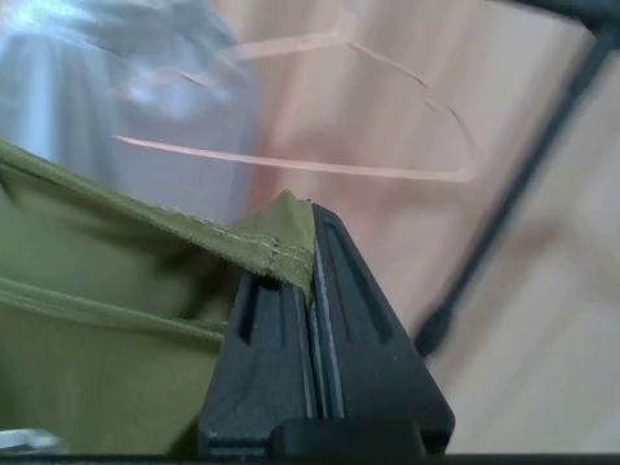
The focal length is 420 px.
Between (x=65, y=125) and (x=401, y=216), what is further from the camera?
(x=401, y=216)

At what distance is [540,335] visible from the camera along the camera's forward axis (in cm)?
71.2

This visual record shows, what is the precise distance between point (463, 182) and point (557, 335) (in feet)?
0.966

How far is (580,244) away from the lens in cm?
65.2

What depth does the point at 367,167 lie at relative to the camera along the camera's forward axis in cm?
67.5

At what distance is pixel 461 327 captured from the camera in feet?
2.430

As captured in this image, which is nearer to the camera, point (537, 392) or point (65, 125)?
point (65, 125)

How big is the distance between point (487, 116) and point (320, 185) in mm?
261

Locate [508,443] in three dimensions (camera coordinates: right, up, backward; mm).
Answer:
(359, -387, -801)

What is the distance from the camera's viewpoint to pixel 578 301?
681mm

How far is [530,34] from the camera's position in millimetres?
569

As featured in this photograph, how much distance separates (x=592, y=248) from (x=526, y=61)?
288 millimetres

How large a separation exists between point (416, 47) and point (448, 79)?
2.51 inches

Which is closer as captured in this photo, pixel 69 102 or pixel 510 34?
pixel 69 102

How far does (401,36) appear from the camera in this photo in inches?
23.60

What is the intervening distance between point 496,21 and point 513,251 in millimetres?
329

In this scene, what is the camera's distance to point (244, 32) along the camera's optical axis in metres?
0.632

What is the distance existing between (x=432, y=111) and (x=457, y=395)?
50.5cm

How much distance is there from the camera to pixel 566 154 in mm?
614

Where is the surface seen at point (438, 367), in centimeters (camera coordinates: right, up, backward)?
(22.7, -24.2, -77.5)

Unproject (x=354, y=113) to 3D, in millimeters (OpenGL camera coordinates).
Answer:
(65, 181, -649)
